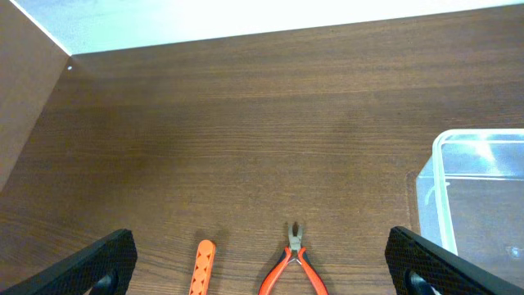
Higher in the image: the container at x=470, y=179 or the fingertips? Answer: the container at x=470, y=179
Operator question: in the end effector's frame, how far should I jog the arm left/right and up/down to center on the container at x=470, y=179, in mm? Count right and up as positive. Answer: (+249, -101)
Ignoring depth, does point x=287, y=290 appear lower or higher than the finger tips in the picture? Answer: lower
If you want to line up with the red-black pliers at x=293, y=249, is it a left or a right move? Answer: right
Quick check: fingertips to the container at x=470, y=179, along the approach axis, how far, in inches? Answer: 7.7
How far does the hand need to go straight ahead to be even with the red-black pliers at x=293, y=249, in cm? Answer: 16.0
